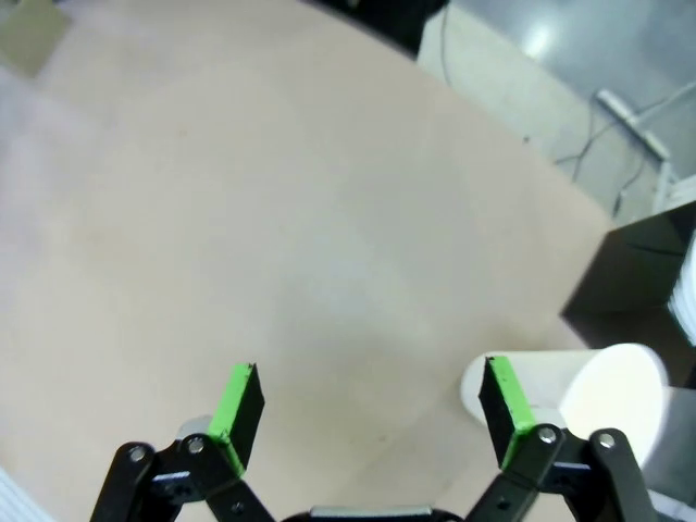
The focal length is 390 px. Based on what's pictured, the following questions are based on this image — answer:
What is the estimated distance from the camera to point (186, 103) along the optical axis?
32.7cm

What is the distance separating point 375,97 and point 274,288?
198 millimetres

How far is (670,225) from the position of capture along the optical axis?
0.25 meters

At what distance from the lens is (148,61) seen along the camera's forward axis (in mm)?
328

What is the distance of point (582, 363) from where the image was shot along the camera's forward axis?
174 millimetres

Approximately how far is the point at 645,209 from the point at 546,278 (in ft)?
4.73

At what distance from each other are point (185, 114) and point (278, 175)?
11.1 centimetres

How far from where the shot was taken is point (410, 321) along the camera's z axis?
0.33m

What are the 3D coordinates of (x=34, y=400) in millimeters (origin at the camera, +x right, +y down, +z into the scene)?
(-305, 127, 280)

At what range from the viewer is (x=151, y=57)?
1.080 ft

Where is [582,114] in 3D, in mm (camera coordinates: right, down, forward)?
(944, -627, 1316)

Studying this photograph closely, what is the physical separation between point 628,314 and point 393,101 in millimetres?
275

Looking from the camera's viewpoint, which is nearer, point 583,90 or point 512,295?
point 512,295

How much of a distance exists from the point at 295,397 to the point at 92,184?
0.881ft

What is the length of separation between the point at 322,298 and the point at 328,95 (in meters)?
0.19

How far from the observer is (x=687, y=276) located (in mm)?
213

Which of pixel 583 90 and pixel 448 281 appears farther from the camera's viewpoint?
pixel 583 90

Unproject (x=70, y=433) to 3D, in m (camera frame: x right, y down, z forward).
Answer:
(-0.261, 0.153, 0.282)

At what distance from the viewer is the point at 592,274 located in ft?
1.08

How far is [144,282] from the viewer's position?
0.31 meters

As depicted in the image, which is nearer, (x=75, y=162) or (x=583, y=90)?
(x=75, y=162)
